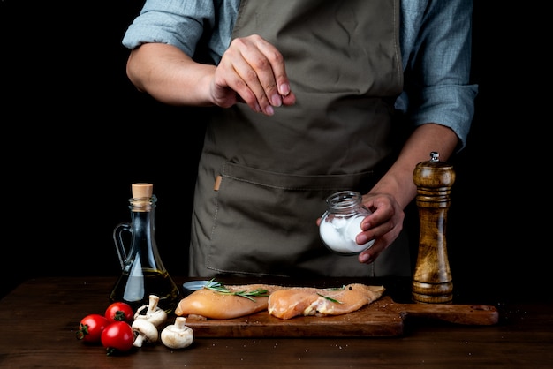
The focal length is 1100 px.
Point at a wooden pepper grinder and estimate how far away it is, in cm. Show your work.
Location: (433, 231)
Edges: (431, 302), (433, 152)
Span in the image = sqrt((433 - 431)^2 + (302 - 152)^2) = 150 px
Real span ≈ 22.0 cm
Depth = focal length * real span / span in the image = 1100 * 22.0 / 150 = 161.3 cm
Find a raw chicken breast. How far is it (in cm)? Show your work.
Location: (321, 300)
Edges: (268, 305), (382, 294)
Span in the image = sqrt((382 - 268)^2 + (305 - 294)^2) = 115 px
Real span ≈ 16.0 cm
Depth = focal length * real span / span in the image = 1100 * 16.0 / 115 = 153.0 cm
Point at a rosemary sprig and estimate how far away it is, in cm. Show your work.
Location: (239, 293)
Edges: (204, 286), (267, 296)
Span in the image = sqrt((267 - 204)^2 + (296 - 286)^2) = 64 px
Real span ≈ 9.0 cm
Depth = focal length * real span / span in the image = 1100 * 9.0 / 64 = 154.7 cm
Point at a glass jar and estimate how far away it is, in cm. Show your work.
Location: (344, 222)
Edges: (343, 254), (344, 191)
Span in the image = sqrt((344 - 343)^2 + (254 - 191)^2) = 63 px
Real span ≈ 9.5 cm
Depth = focal length * real span / span in the image = 1100 * 9.5 / 63 = 165.9 cm
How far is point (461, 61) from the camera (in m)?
2.123
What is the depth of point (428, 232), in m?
1.624
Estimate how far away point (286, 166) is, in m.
1.954
